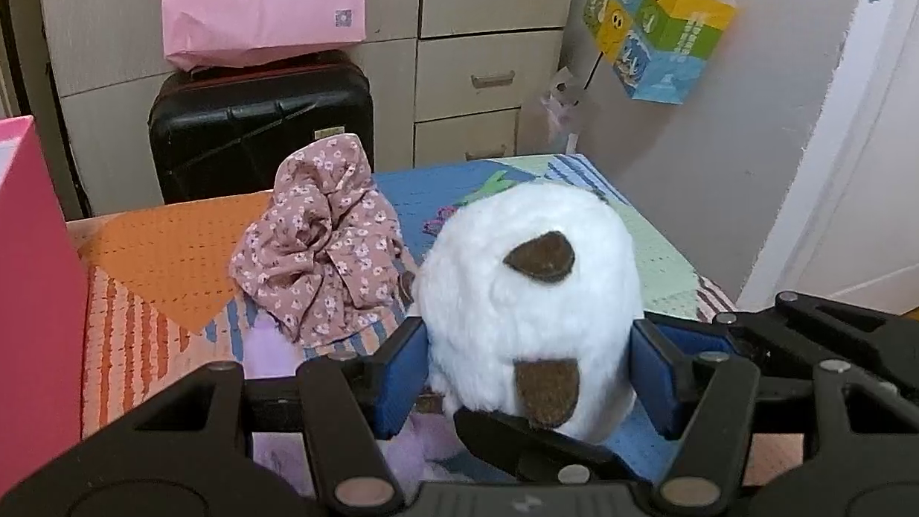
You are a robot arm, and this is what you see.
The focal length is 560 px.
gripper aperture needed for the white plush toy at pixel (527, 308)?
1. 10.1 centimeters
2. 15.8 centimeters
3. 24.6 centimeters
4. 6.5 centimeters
4
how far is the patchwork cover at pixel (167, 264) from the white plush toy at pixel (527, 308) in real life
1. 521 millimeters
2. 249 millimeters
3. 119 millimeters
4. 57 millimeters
2
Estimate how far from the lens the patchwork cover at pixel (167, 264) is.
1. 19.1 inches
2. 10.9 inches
2
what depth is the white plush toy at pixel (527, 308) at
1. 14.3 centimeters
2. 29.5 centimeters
1
